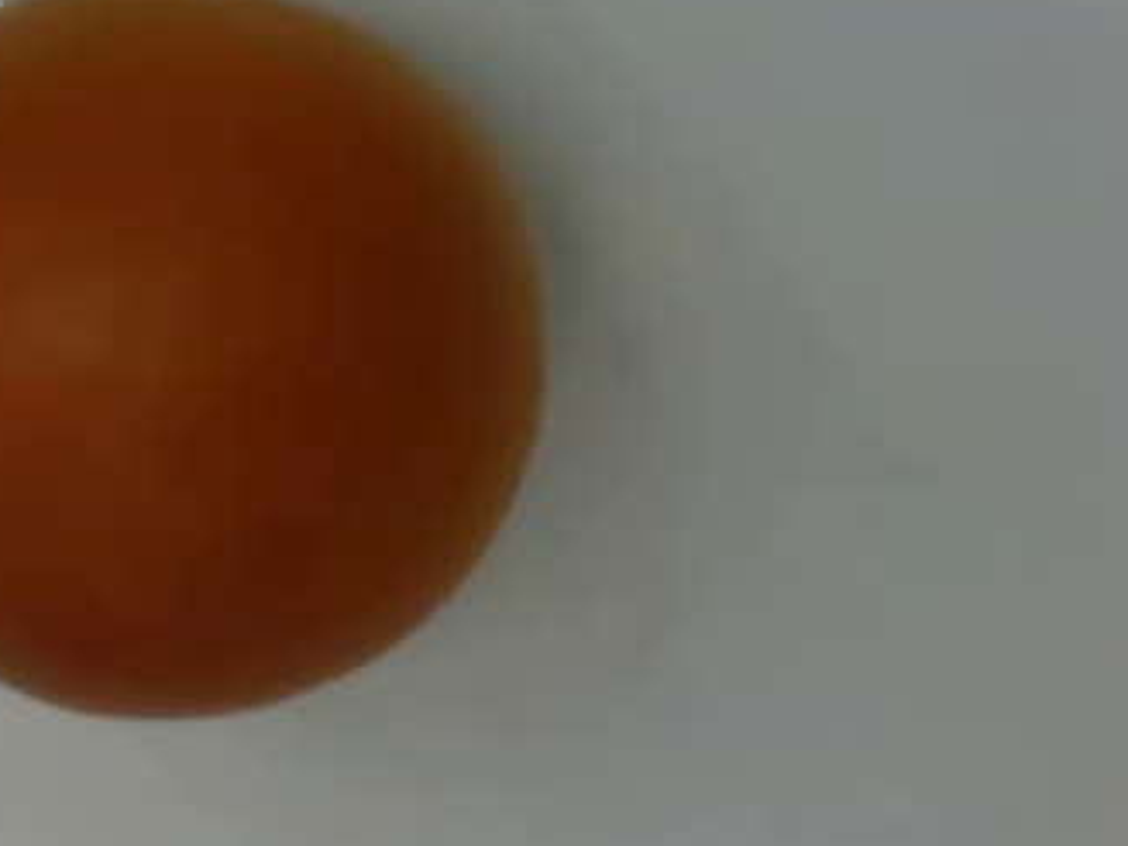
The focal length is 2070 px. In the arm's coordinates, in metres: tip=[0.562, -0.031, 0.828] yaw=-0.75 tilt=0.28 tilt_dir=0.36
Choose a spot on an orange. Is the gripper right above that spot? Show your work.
Orange: pixel (173, 294)
Where the gripper would land: (429, 508)
Gap right in the image ≈ -0.020 m
Gap up in the image ≈ 0.018 m
Image right, in the arm's axes = (cos(yaw), sin(yaw)) = (cos(-0.75), sin(-0.75)) = (0.732, -0.682)
Image up, in the arm's axes = (-sin(yaw), cos(yaw)) = (0.682, 0.732)
Move = gap right × image right + gap up × image up = -0.020 × (0.732, -0.682) + 0.018 × (0.682, 0.732) = (-0.002, 0.027) m
New position = tip + move = (0.562, -0.031) + (-0.002, 0.027) = (0.560, -0.004) m
Length of the move = √((-0.002)² + 0.027²) = 0.027 m
Lined up (within 0.02 m)? 0.027 ≥ 0.02, so no
